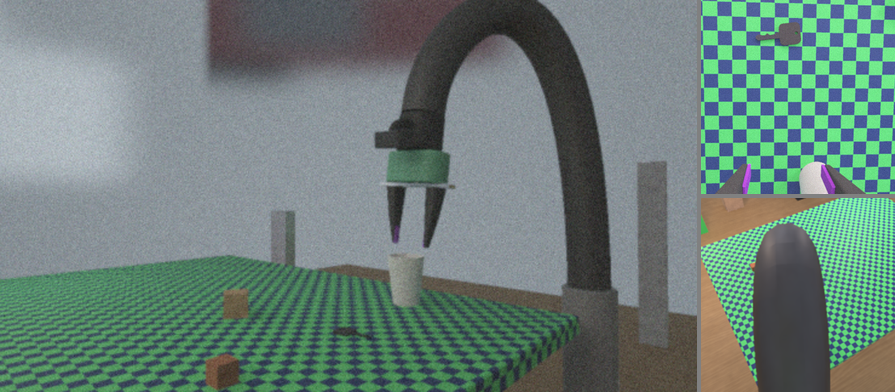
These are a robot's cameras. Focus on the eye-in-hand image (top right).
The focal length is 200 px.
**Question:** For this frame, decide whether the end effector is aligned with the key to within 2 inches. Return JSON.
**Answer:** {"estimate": false}

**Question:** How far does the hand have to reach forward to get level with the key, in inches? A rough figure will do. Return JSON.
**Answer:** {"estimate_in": 5}

